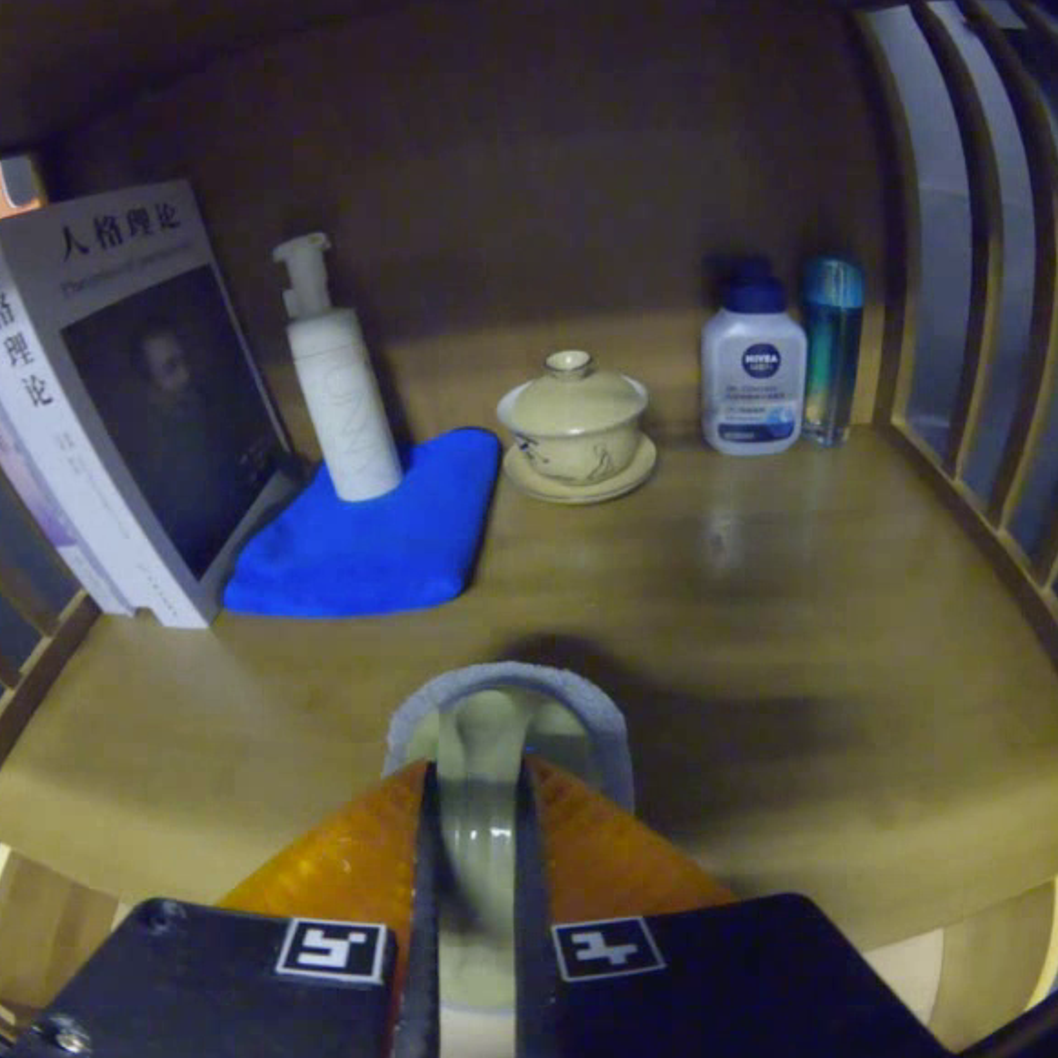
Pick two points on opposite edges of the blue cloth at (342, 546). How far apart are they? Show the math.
Real span: about 14.9 cm
Opposite edges: (230, 578), (488, 505)
Span in pixels = sqrt((488 - 230)^2 + (578 - 505)^2) = 268 px
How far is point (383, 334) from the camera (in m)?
0.344
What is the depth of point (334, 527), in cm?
32.9
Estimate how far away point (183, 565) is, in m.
0.286
